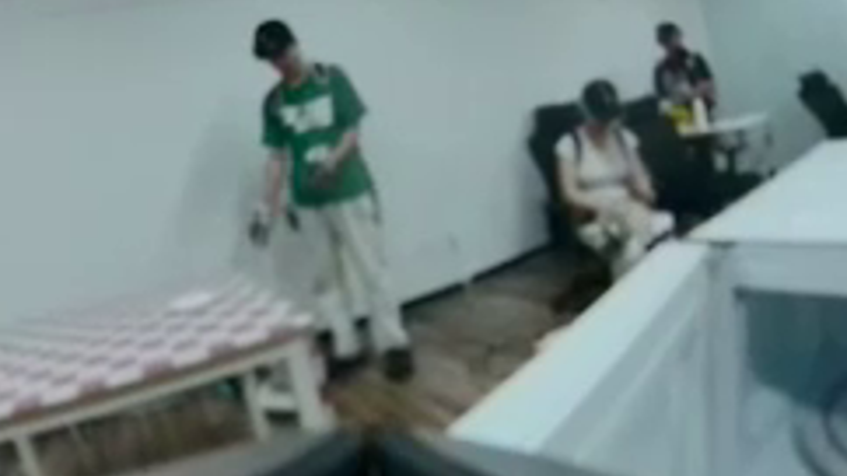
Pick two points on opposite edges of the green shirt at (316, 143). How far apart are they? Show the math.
Real span ~ 65.1 cm
Edges: (309, 72), (322, 204)
Span in pixels = sqrt((322 - 309)**2 + (204 - 72)**2) = 133 px
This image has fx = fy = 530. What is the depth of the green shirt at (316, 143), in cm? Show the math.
Depth = focal length * real span / span in pixels = 530 * 65.1 / 133 = 259.4 cm
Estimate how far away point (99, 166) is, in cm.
259.0
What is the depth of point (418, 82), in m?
3.475
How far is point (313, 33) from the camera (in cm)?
316.6
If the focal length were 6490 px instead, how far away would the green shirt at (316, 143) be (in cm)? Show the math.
Depth = focal length * real span / span in pixels = 6490 * 65.1 / 133 = 3176.7 cm
